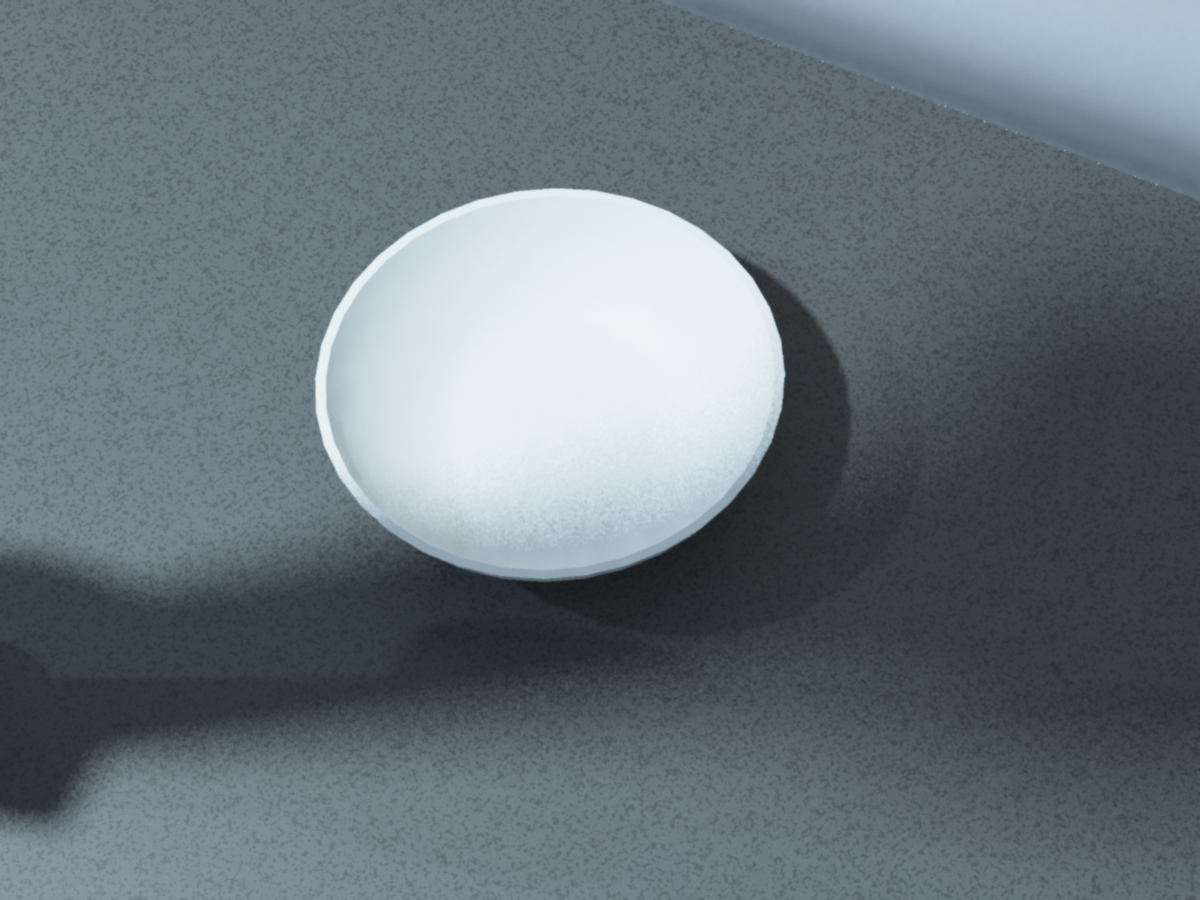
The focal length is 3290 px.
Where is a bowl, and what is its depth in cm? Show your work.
Pixel: (549, 384)
Opposite edges: (316, 385), (782, 385)
Span in the image = 782 − 316 = 466 px
True span ≈ 14.4 cm
Distance from the camera = focal length × true span ÷ span in the image = 3290 × 14.4 ÷ 466 = 101.7 cm
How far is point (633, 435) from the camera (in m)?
1.04
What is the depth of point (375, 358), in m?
1.04
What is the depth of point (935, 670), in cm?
99.6
